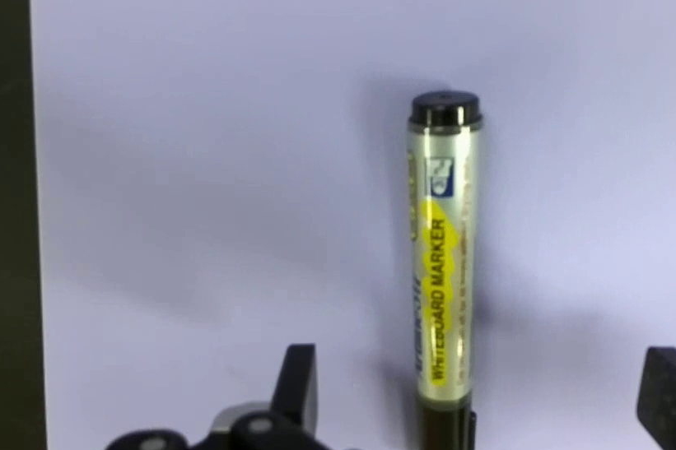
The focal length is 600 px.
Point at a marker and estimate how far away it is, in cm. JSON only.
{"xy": [445, 124], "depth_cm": 14.6}
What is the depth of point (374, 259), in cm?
18.2
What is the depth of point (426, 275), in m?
0.167
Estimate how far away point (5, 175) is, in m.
0.174
